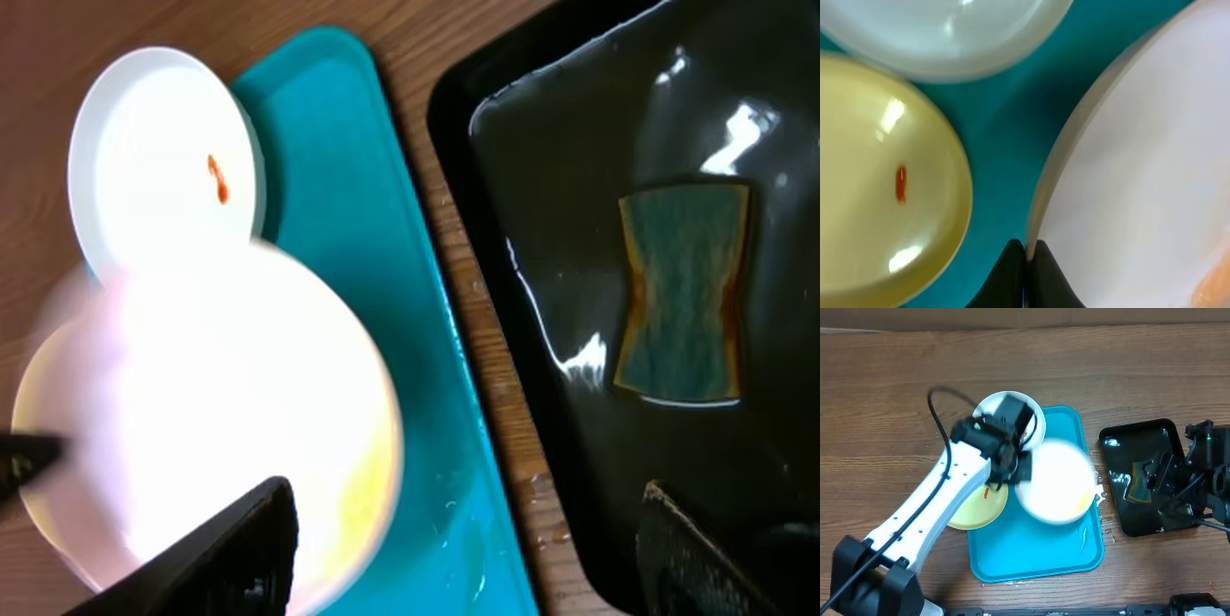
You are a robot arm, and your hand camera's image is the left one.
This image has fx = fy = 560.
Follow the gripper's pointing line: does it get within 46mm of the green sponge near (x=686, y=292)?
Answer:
No
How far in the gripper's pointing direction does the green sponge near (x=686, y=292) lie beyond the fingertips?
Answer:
14.8cm
